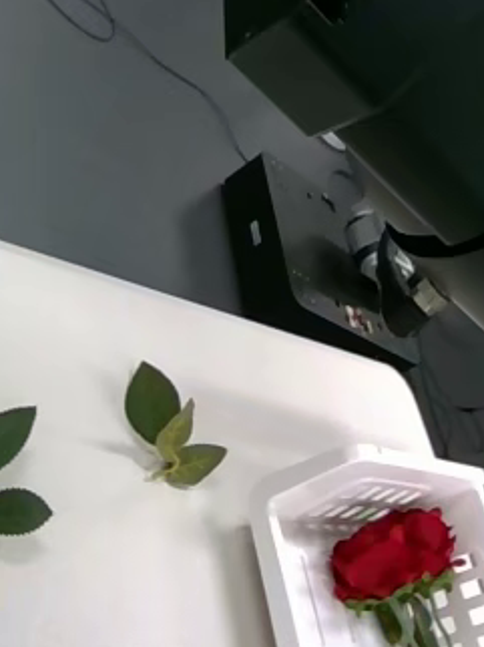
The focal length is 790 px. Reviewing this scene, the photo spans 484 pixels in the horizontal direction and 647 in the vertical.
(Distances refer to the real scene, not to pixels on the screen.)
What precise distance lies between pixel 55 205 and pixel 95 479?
144.3cm

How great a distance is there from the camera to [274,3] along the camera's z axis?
133mm

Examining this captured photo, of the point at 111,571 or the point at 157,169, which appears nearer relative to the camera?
the point at 111,571

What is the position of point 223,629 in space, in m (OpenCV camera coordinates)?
(-0.013, 0.229, 0.611)

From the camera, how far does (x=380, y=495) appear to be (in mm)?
735

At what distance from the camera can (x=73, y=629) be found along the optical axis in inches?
20.26

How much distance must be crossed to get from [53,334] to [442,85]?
51.0 centimetres

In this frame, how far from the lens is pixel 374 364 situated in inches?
40.37

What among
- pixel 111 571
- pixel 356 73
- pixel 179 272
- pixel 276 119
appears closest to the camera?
pixel 356 73

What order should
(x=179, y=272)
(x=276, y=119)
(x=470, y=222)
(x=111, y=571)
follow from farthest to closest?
(x=276, y=119), (x=179, y=272), (x=111, y=571), (x=470, y=222)

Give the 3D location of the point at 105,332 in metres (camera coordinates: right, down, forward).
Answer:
(-0.112, 0.006, 0.664)

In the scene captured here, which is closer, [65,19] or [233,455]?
[233,455]

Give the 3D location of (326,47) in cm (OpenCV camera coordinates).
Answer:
(1.4, -4.6, 12.8)

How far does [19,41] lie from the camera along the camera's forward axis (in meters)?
2.122

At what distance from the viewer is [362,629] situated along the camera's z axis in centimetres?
72.5

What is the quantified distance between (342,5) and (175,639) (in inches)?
20.83

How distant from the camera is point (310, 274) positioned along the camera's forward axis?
2371mm

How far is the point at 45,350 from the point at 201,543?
0.637 feet

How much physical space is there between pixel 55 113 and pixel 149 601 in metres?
1.760

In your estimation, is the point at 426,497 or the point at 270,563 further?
the point at 426,497

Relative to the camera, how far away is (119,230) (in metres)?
2.075

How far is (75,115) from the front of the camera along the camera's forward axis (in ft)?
7.109

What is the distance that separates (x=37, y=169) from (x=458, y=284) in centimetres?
186.9
